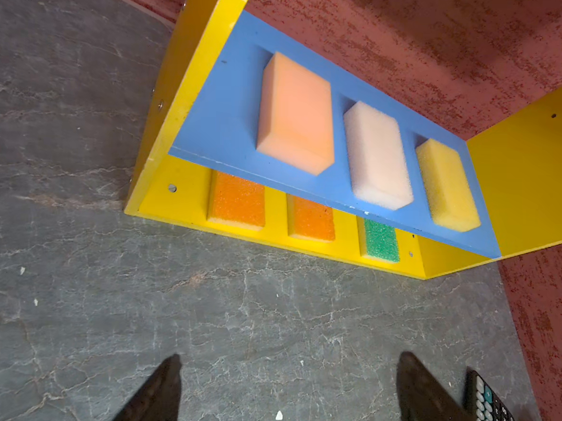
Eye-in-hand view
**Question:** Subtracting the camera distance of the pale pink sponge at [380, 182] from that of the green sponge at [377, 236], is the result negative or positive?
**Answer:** positive

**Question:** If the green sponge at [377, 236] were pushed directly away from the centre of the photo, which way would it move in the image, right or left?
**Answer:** right

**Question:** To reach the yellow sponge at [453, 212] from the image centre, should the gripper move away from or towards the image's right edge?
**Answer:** towards

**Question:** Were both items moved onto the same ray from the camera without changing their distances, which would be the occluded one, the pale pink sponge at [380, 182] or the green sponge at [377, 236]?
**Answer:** the green sponge

